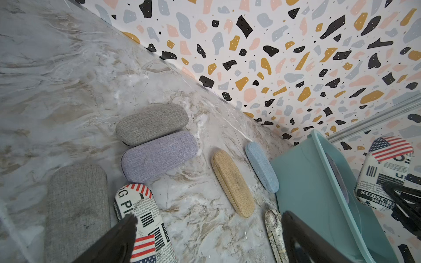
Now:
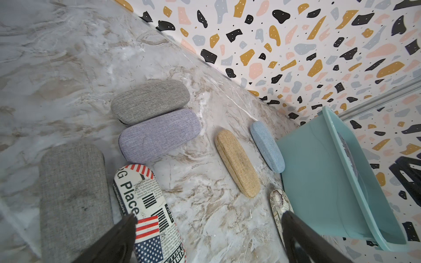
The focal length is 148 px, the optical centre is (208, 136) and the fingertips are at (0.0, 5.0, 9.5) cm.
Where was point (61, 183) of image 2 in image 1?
[67, 201]
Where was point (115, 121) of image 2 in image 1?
[119, 142]
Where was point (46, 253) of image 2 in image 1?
out of view
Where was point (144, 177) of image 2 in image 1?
[143, 196]
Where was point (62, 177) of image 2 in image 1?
[68, 196]
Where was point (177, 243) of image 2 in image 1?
out of view
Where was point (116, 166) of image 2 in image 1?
[117, 185]
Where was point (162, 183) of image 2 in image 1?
[159, 203]
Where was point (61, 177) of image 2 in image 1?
[67, 196]
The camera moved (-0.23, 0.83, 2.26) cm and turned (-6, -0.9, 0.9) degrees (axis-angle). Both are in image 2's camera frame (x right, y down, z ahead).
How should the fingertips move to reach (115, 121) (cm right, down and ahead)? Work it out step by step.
Match in image 1: (119, 142)
Lens distortion: small
Without the rotation = (119, 142) rotated by (6, 0.9, -0.9) degrees = (122, 128)
Shift in x = 122 - 115 = 7 px, too small to triangulate
Depth ≈ 25.3 cm
Right of the camera = (x - centre x) × depth / focal length = (115 - 208) × 25.3 / 148 = -15.9 cm
Down from the camera = (y - centre y) × depth / focal length = (121 - 136) × 25.3 / 148 = -2.6 cm
Offset = (right, down, depth) - fingertips = (-15.9, -2.6, 25.3) - (0.0, 5.0, 9.5) = (-15.9, -7.6, 15.8) cm
Between the fingers? no
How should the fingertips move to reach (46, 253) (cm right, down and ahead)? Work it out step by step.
Match in image 1: out of view, so can't triangulate
Depth ≈ 14.4 cm
Right of the camera ≈ -15.9 cm
Down from the camera ≈ 10.7 cm
Offset = (right, down, depth) - fingertips = (-15.9, 10.7, 14.4) - (0.0, 5.0, 9.5) = (-15.9, 5.7, 4.9) cm
Between the fingers? no
